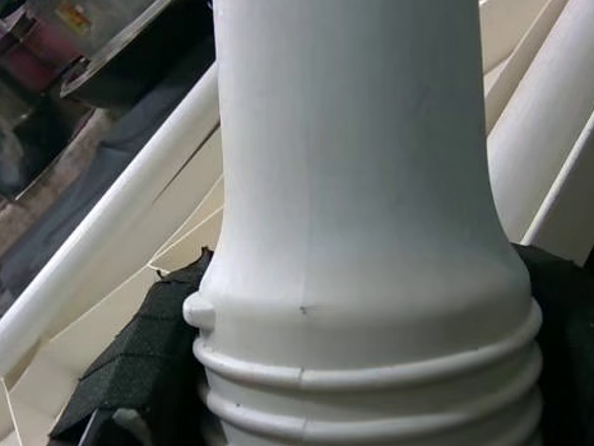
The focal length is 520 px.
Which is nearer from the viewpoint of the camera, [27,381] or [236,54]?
[236,54]

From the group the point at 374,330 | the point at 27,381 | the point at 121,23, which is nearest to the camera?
the point at 374,330

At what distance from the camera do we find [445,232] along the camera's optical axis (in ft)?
0.199

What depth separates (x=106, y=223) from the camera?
371mm

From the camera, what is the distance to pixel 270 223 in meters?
0.062

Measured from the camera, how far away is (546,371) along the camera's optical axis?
0.066 m

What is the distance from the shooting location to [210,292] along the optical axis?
0.067 m

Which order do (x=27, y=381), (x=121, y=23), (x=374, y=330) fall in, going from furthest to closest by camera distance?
(x=121, y=23)
(x=27, y=381)
(x=374, y=330)

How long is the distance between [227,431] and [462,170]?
1.71 inches

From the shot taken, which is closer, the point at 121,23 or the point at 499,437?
the point at 499,437

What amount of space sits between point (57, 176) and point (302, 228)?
1.110m

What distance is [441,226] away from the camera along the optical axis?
61 mm

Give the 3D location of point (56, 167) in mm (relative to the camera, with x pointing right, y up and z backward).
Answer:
(-481, 111, -1053)

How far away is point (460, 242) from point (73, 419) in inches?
1.96

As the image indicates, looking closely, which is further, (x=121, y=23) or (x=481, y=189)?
(x=121, y=23)

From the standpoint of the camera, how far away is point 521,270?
0.217 feet

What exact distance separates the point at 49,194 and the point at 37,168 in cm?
5.6

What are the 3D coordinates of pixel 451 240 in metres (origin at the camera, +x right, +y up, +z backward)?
(0.018, -0.002, -0.061)

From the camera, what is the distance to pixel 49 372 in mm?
349

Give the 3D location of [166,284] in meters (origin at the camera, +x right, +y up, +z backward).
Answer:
(-0.020, -0.010, -0.082)

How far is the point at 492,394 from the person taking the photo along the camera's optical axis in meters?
0.059

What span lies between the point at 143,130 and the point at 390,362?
707 millimetres
